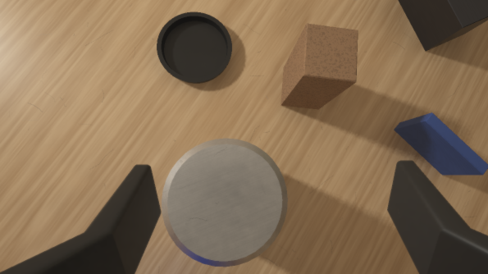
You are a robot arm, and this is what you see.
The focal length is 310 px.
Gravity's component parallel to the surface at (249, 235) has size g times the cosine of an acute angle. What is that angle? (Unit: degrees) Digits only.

90

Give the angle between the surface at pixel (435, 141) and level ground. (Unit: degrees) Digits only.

90

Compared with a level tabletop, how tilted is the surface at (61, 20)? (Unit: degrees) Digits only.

0

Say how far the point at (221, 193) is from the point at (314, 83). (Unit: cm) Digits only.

10.5

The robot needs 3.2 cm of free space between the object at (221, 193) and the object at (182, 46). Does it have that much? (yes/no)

yes

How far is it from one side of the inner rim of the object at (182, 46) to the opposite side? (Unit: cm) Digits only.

6.2

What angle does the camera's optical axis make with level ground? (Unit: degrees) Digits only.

82

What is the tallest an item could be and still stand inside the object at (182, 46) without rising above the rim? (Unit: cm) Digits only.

0.8

